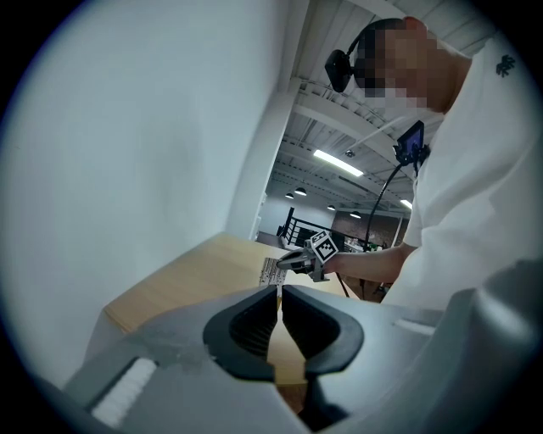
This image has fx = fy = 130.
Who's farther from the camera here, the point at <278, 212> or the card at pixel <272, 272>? point at <278, 212>
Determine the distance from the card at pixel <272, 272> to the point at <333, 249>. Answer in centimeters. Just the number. 20.7
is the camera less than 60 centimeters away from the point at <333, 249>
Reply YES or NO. YES.
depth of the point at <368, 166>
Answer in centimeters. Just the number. 273.1
